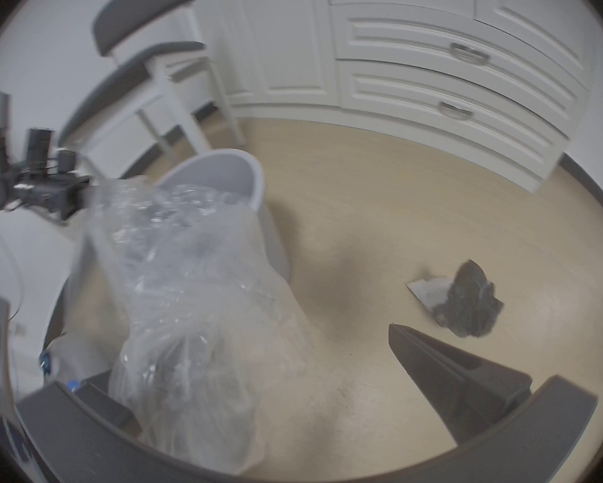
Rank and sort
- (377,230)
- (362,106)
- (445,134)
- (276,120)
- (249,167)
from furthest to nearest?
(276,120), (362,106), (445,134), (377,230), (249,167)

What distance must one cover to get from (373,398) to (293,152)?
71.1cm

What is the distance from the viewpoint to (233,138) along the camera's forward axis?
767mm

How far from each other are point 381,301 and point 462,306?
0.16 metres

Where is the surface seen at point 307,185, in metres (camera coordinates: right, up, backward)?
(0.018, 0.162, -0.514)

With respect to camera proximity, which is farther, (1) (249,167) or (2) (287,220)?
(2) (287,220)

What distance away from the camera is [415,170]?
47.7 centimetres

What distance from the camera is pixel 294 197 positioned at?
49.9 cm

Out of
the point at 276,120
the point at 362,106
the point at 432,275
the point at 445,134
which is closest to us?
the point at 432,275

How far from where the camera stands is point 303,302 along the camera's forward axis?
1.163 ft

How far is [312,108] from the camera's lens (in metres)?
0.66

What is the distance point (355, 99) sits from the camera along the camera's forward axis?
1.733ft

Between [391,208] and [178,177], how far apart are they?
1.529 ft

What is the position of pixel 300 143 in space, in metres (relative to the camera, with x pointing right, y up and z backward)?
(-0.005, 0.369, -0.638)

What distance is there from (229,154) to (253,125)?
0.73 metres

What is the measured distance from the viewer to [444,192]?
42.1cm

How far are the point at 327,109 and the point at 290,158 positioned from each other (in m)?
0.29

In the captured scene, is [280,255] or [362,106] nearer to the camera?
[280,255]

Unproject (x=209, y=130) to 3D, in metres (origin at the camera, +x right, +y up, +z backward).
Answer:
(-0.543, 0.651, -0.901)

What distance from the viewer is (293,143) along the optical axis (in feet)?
2.12

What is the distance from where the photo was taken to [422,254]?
1.157ft

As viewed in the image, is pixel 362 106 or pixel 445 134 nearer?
pixel 445 134

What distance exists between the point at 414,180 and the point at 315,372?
53.8 centimetres
